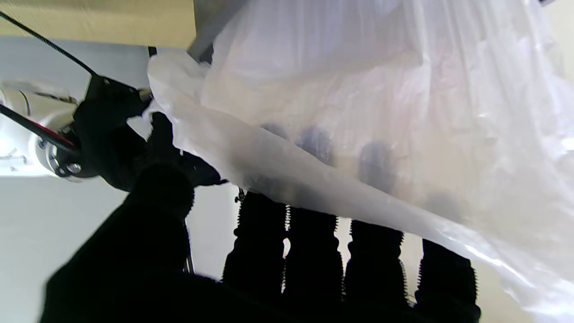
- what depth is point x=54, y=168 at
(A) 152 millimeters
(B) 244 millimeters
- B
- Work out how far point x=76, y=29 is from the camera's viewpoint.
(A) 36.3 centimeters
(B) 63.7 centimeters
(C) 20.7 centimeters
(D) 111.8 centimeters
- B
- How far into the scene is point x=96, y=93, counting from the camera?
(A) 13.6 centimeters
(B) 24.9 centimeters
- B
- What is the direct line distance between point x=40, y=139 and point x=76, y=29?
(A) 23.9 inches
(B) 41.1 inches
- A
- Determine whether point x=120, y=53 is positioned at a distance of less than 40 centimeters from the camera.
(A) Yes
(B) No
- B
